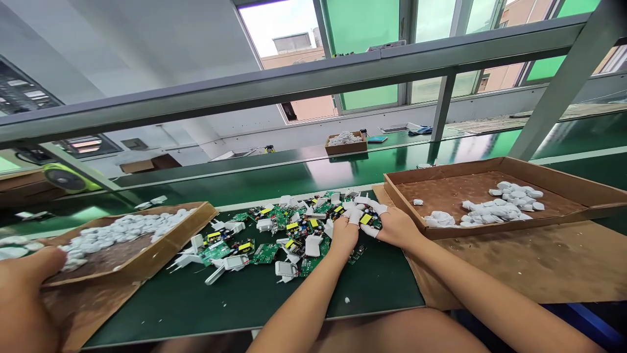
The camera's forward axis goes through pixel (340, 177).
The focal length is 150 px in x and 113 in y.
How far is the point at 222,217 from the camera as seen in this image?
21.41 inches

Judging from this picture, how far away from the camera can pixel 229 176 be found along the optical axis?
88.55 inches

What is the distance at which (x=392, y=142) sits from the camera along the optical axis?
101.9 cm

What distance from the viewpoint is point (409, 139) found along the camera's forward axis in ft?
3.396

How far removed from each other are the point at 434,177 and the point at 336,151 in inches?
23.06

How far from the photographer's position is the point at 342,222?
282 millimetres

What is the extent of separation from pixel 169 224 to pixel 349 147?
33.65 inches

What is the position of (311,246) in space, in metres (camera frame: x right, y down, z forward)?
(-0.058, 0.185, 0.308)

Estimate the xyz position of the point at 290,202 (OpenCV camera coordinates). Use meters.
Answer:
(-0.152, 0.104, 0.467)

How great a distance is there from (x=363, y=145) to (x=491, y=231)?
2.441ft

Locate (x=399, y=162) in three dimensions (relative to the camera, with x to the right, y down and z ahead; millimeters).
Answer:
(1162, -367, 3035)

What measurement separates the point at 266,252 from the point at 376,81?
2.538ft

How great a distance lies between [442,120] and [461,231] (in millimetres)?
797

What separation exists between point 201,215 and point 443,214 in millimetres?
676

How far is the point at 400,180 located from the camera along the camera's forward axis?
507mm

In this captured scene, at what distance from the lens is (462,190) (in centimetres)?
44.6

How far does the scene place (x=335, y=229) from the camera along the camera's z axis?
27.5 centimetres

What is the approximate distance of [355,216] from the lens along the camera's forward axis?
0.290m
